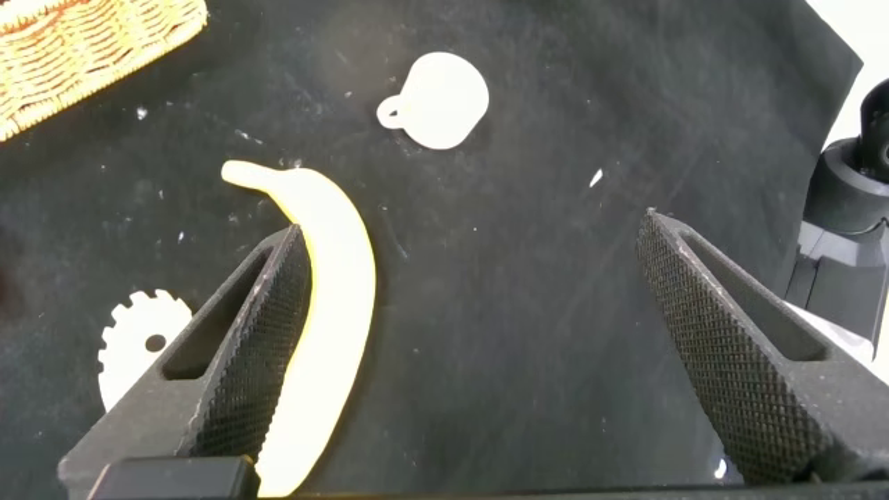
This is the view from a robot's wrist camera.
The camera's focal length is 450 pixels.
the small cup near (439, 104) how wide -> Around 5.4 cm, I'd say.
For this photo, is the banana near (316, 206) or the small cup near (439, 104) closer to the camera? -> The banana is nearer the lens.
